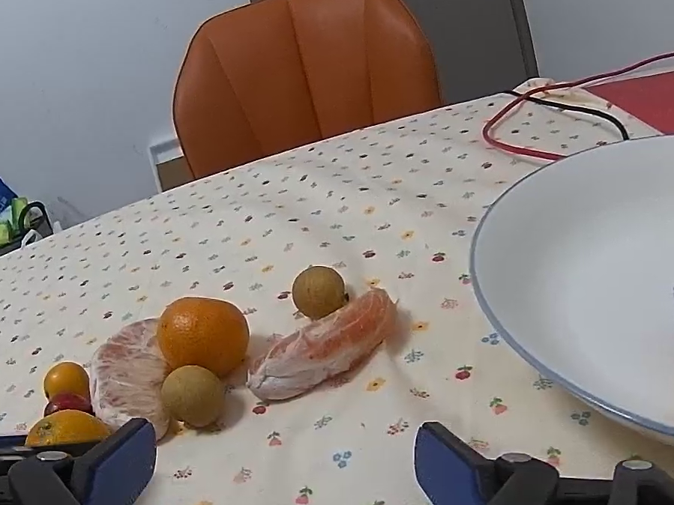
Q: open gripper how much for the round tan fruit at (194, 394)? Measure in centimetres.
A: ~2.8 cm.
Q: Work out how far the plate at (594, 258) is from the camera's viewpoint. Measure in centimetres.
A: ~22.8 cm.
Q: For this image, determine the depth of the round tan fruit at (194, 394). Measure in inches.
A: ~9.0 in.
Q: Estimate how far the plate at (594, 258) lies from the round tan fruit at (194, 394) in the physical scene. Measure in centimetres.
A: ~18.8 cm.
